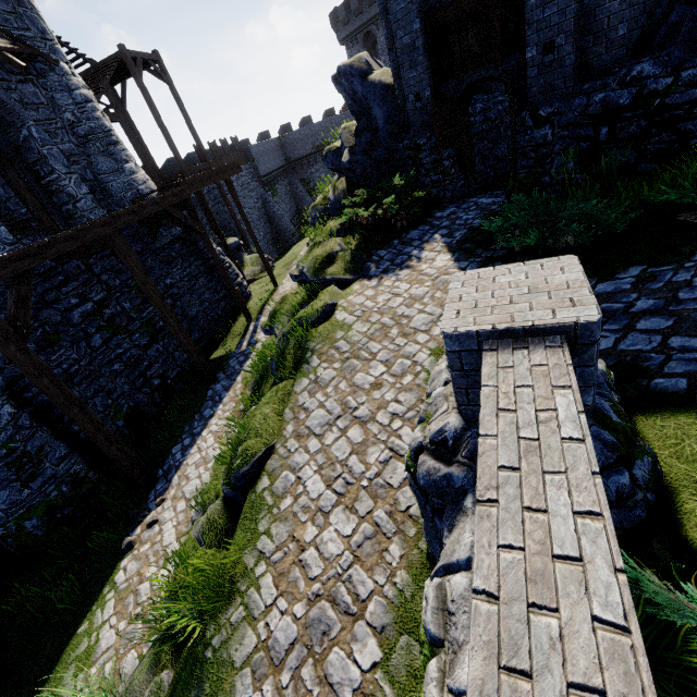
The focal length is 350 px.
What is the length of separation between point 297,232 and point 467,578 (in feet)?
124

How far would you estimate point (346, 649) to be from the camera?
3.89m

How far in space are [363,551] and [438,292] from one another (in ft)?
16.7

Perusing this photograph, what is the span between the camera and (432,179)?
10.8m

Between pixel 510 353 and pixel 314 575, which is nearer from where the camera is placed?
pixel 510 353

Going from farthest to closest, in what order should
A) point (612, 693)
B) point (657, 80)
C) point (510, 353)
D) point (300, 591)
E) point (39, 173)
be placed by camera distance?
point (39, 173), point (657, 80), point (300, 591), point (510, 353), point (612, 693)

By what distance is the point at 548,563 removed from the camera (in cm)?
130

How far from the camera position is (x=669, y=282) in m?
4.23

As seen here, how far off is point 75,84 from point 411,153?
12.0 meters

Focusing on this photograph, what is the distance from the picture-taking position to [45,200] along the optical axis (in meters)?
11.5

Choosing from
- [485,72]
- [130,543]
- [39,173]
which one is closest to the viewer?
[130,543]

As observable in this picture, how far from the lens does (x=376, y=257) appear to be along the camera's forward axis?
387 inches

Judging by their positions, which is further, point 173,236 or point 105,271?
point 173,236

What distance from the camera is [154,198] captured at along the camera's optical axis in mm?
11094

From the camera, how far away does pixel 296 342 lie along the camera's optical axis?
779 cm

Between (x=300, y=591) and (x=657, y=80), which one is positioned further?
(x=657, y=80)

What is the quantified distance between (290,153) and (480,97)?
3165cm

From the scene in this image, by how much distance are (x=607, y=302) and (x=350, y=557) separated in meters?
4.76

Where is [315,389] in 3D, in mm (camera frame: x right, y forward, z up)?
(-646, 6781, -795)

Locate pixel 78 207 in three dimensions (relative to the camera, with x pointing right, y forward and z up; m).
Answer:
(-9.20, 11.90, 4.82)

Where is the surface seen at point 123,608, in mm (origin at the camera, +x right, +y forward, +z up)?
(-4071, 6309, -4702)

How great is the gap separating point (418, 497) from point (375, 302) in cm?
537

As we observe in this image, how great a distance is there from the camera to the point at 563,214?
5.75 metres
